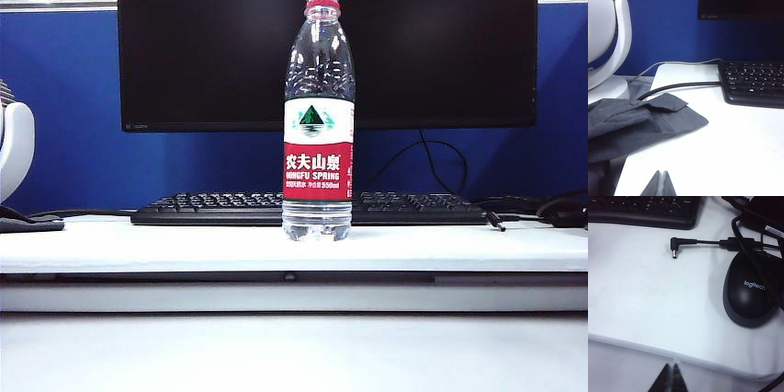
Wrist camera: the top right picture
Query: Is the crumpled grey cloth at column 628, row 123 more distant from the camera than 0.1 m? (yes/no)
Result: Yes
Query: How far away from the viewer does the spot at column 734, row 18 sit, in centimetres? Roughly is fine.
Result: 36 cm
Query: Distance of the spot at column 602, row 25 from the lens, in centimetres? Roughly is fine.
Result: 29 cm
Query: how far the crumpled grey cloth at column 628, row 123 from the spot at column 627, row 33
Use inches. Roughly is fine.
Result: 8 in
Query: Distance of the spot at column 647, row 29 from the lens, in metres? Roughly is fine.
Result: 0.49 m
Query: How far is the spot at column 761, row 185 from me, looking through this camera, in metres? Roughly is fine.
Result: 0.20 m
